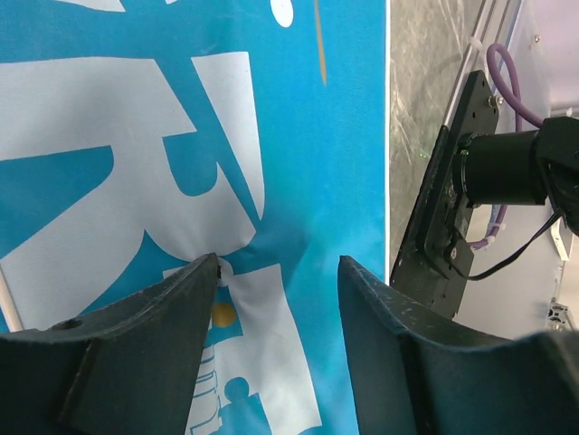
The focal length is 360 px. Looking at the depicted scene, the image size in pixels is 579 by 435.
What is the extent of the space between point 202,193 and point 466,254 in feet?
0.92

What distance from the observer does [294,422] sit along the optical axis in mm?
191

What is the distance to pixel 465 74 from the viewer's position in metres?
0.34

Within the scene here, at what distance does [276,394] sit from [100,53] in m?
0.17

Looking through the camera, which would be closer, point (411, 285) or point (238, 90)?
point (238, 90)

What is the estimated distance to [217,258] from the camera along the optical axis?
161 mm

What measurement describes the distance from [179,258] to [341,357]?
0.11 m

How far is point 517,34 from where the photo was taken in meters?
0.43

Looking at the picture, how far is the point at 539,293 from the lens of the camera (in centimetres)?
57.6

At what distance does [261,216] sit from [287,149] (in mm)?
34

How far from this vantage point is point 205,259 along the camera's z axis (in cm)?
14.0

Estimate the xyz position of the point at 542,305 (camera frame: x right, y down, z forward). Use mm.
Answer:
(427, 145, 589)

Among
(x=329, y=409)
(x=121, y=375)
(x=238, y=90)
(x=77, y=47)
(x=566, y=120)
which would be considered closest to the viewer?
(x=121, y=375)

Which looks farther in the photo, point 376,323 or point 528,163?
point 528,163

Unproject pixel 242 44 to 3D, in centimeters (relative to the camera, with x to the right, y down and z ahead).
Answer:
(-1.9, -7.3, 14.7)

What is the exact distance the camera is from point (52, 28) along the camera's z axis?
0.370ft

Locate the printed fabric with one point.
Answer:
(344,136)

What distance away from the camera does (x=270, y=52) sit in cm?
15.5
